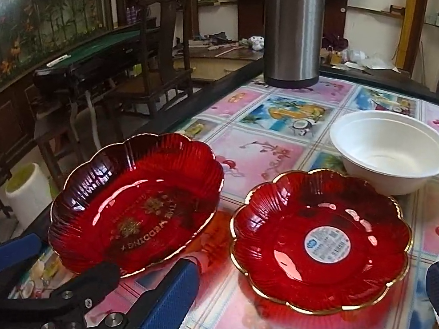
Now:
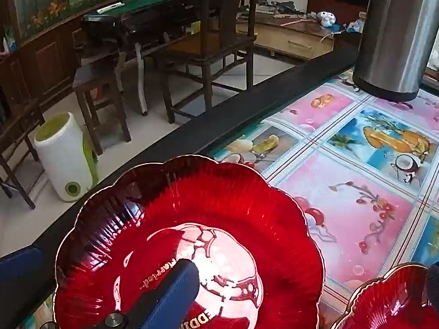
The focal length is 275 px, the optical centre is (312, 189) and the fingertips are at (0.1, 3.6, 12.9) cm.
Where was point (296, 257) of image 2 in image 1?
[210, 179]
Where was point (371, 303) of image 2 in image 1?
[263, 197]
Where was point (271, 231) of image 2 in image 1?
[196, 173]
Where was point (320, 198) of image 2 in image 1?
[233, 153]
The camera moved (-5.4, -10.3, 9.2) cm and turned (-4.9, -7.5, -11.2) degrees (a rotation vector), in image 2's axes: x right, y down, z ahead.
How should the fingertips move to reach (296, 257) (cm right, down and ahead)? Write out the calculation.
In image 1: (210, 179)
Lens distortion: small
Without the rotation = (210, 179) rotated by (4.9, 7.5, 11.2) degrees = (254, 141)
Parallax in y = 141 − 257 = -116 px
Pixels from centre = 141 − 189 = -48 px
Depth = (focal length × move down − pixels from centre × move ahead) / parallax = (275 × (-10.3) − (-48) × 9.2) / (-116) = (-2832.5 − (-441.6)) / (-116) = -2390.9 / (-116) = 20.6 cm
Right of the camera ≈ -1.2 cm
Down from the camera ≈ 5.3 cm
Offset = (right, down, depth) − fingertips = (-1.2, 5.3, 20.6) − (0.1, 3.6, 12.9) = (-1.3, 1.7, 7.7) cm
Between the fingers? no
